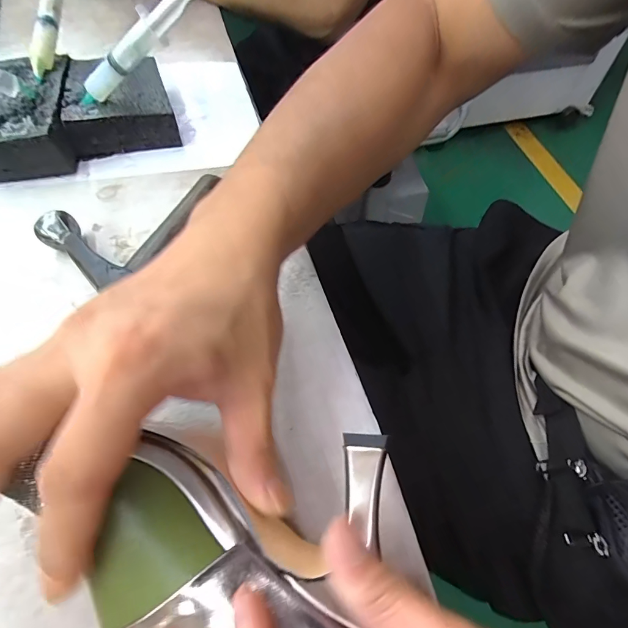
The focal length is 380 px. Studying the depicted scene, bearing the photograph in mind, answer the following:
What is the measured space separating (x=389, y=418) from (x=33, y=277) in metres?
0.339

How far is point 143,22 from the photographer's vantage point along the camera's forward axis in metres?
0.314

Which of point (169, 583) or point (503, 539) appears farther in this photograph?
point (503, 539)

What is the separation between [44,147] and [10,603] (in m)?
0.317

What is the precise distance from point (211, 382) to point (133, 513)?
61 millimetres

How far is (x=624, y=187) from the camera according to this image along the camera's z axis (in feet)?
0.824

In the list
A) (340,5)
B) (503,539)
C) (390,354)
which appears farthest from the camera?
(340,5)

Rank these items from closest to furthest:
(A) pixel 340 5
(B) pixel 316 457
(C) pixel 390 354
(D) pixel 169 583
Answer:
(D) pixel 169 583
(B) pixel 316 457
(C) pixel 390 354
(A) pixel 340 5

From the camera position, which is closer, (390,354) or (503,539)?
(503,539)

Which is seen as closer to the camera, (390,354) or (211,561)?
(211,561)

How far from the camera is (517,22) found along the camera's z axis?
23.6cm

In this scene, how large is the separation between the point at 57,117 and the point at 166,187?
0.316 ft

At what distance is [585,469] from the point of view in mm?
251

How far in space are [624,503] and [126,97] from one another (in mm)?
498

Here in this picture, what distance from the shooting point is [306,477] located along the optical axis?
0.220 metres

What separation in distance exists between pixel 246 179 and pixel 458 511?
301mm

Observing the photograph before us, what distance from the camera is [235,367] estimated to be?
6.73 inches

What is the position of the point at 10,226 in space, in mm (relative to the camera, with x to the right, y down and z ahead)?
(-253, -69, 350)

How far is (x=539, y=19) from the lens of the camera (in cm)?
23.3

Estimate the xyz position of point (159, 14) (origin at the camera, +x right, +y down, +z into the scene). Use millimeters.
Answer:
(-110, -213, 312)

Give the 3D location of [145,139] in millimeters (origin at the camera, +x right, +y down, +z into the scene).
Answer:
(-147, -149, 368)

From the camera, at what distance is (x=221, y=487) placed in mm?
172

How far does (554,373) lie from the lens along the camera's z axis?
291 mm
